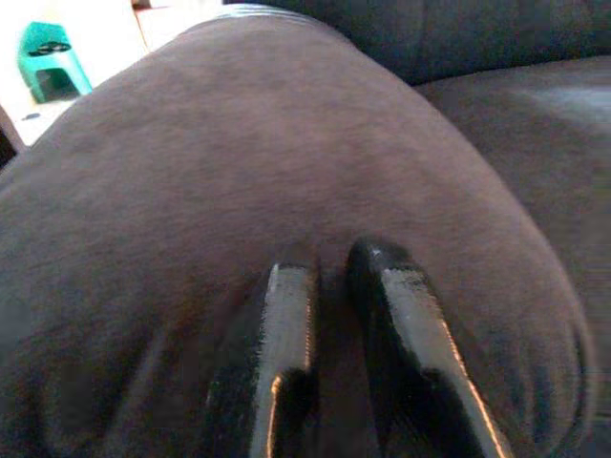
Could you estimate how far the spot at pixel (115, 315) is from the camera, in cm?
Roughly 9.7 cm.

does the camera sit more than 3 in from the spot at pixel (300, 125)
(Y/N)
Y

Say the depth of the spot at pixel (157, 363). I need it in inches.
3.8 in, roughly.

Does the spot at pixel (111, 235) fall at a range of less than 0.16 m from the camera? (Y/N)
Y

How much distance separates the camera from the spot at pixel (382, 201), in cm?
It's 12.1 cm away.

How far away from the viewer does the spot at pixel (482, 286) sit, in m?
Maybe 0.115 m.

